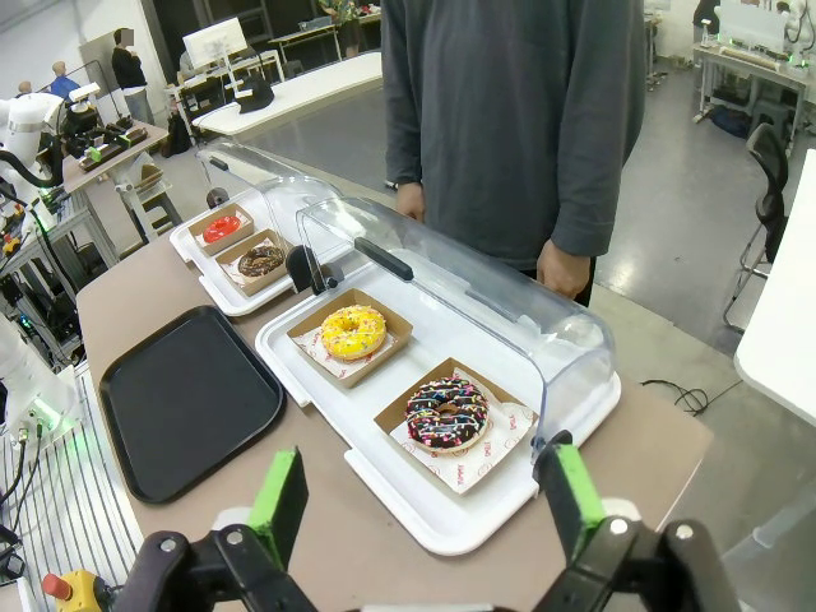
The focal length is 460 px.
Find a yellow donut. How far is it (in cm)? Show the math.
Pixel: (352, 332)
Edges: (321, 333), (385, 333)
Size in the image = 385 - 321 = 64 px
True size ≈ 9.3 cm
Distance = focal length × true size / size in the image = 460 × 9.3 / 64 = 66.8 cm
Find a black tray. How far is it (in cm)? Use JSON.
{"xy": [191, 398], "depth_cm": 63.3}
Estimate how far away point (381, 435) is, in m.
0.531
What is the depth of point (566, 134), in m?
0.542
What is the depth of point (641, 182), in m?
2.531
